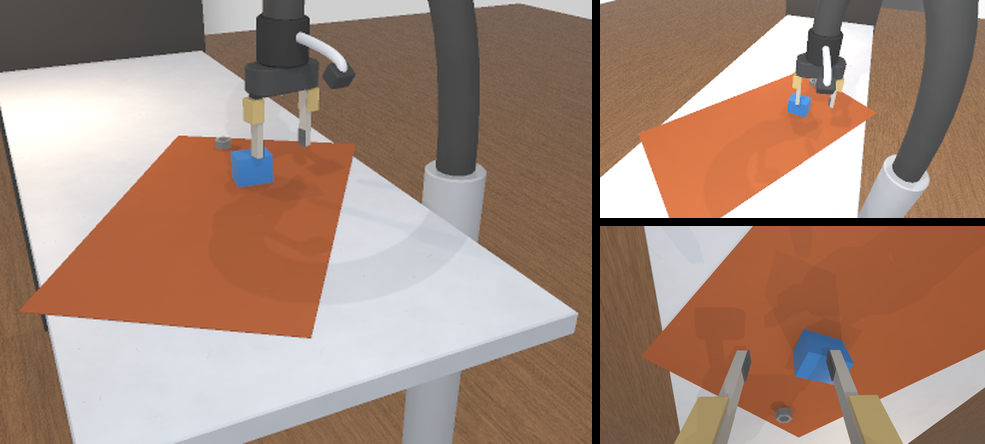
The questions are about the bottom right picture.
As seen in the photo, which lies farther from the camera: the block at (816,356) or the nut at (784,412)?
the nut
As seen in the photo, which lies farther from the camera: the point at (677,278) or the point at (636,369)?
the point at (636,369)
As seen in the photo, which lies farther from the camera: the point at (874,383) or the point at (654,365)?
the point at (654,365)
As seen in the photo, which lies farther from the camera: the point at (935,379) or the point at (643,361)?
the point at (643,361)
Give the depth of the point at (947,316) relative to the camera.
20.2 centimetres
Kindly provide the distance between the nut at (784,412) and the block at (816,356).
16.2 centimetres
